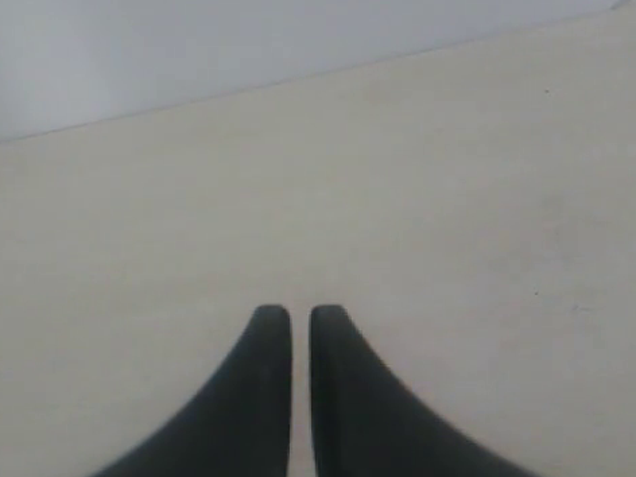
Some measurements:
(1) Need depth of point column 231, row 150 from the camera. Give it in centimetres.
Solution: About 52 centimeters
(2) Need depth of point column 272, row 220 from the camera. Give it in centimetres.
Solution: About 45 centimeters
(3) Need depth of point column 275, row 66 from the camera. Give it in centimetres.
Solution: About 55 centimeters
(4) Need depth of point column 338, row 76 from the camera. Give it in centimetres.
Solution: About 58 centimeters
(5) Need depth of point column 64, row 264 from the camera. Give it in centimetres.
Solution: About 44 centimeters
